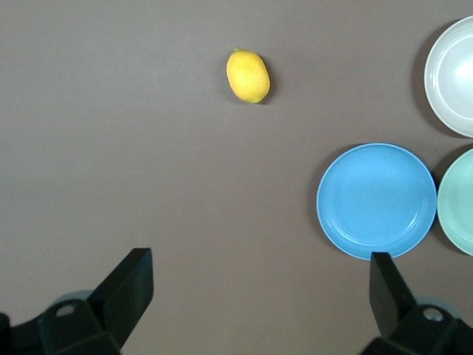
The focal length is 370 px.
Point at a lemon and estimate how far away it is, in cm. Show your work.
Pixel: (247, 73)
Endpoints: (247, 51), (247, 101)
Size in pixels = 101 - 51 = 50 px
Physical size ~ 7.6 cm
Distance = focal length * physical size / size in pixels = 370 * 7.6 / 50 = 56.2 cm
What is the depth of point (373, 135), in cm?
62.3
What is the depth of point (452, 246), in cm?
63.6
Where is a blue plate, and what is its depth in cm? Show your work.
Pixel: (376, 198)
Endpoints: (317, 201), (436, 201)
Size in pixels = 436 - 317 = 119 px
Physical size ~ 19.7 cm
Distance = focal length * physical size / size in pixels = 370 * 19.7 / 119 = 61.3 cm
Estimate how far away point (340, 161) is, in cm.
61.7
